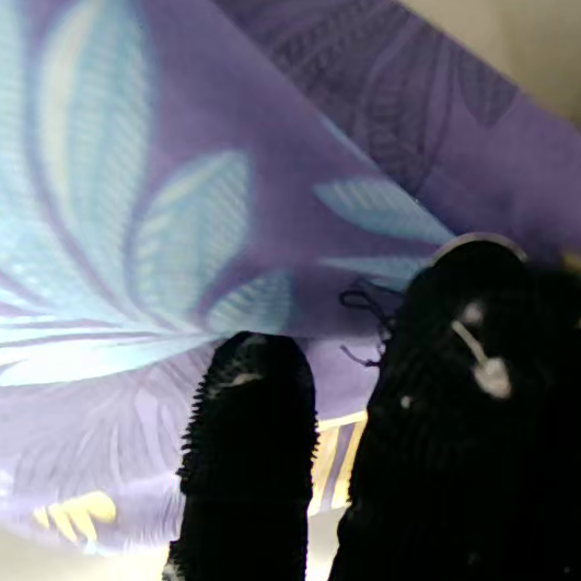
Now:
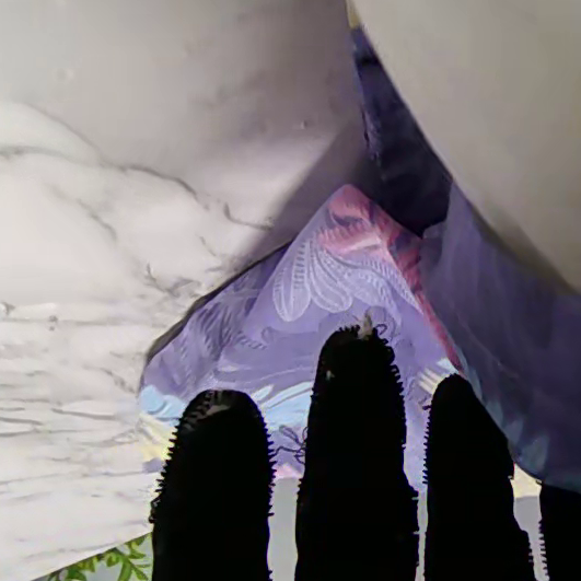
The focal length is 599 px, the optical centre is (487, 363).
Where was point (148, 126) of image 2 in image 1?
out of view
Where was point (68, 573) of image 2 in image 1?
out of view
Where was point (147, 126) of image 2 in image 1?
out of view
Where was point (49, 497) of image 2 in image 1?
out of view
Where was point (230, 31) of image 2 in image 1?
out of view
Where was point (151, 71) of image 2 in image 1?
out of view
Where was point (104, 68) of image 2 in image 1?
out of view
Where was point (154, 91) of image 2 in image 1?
out of view
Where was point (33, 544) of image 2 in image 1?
out of view
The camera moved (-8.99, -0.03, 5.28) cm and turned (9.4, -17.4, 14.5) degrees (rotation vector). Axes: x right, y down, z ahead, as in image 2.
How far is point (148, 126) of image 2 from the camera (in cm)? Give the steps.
In image 1: out of view, so can't triangulate
Depth by eye ~ 13.6 cm
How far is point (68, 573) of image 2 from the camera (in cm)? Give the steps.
In image 1: out of view, so can't triangulate
Depth by eye ~ 52.5 cm
